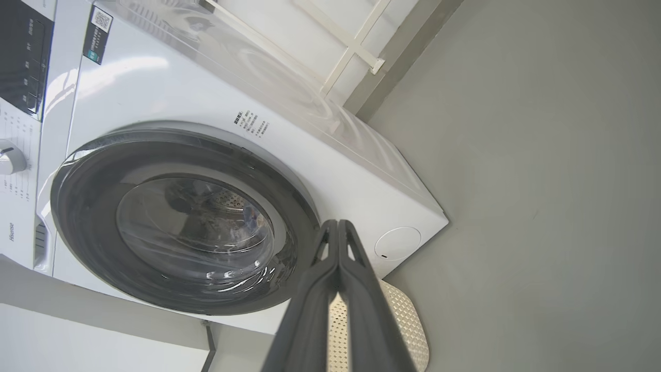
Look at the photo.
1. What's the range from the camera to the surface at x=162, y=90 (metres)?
0.334m
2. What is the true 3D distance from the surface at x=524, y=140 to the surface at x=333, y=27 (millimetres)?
789mm
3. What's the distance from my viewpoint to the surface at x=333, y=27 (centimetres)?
95.6cm
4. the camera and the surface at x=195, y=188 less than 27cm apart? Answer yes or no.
No
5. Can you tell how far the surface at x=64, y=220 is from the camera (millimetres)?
381mm
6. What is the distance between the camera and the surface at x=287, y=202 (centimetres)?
39.7cm
